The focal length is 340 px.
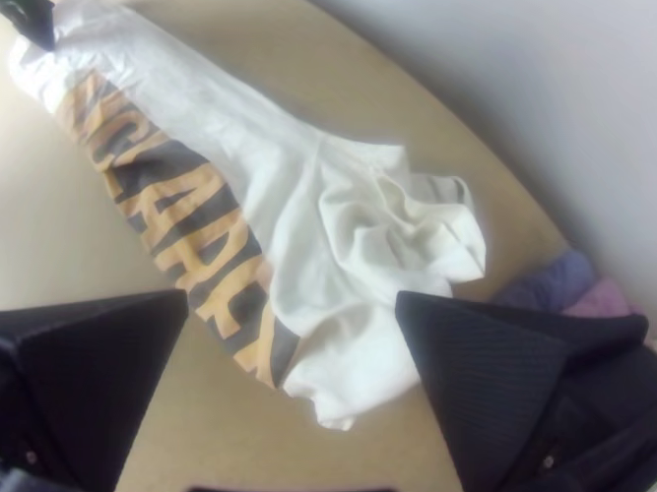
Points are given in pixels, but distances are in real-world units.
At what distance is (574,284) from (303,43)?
42.5 centimetres

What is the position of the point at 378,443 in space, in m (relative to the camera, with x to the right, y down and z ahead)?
(0.050, 0.183, 0.273)

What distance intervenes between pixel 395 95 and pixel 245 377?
342 millimetres

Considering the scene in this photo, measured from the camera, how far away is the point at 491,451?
0.061 metres

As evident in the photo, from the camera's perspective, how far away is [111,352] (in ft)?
0.202

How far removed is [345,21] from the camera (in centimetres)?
57.1

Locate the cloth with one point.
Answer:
(352, 313)

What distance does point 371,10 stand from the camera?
517 mm

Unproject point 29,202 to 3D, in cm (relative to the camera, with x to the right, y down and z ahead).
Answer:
(-30.1, -3.6, 24.1)

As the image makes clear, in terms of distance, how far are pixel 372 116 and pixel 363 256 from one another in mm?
209

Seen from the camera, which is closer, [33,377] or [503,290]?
[33,377]

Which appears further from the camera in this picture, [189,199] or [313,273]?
[189,199]

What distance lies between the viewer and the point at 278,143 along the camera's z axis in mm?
304

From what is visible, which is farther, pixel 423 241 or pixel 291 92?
pixel 291 92

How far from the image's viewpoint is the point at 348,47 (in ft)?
1.235

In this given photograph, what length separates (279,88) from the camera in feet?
1.102

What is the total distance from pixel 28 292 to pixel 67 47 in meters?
0.291

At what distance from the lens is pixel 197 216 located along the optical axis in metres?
0.283
